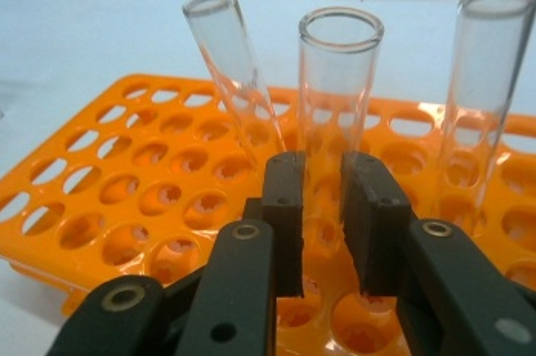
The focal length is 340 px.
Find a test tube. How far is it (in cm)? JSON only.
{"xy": [493, 20], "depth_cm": 6.9}
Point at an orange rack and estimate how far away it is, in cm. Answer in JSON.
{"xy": [114, 204], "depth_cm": 13.7}
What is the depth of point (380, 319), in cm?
8.6
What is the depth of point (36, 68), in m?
0.342
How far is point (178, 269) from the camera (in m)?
0.110
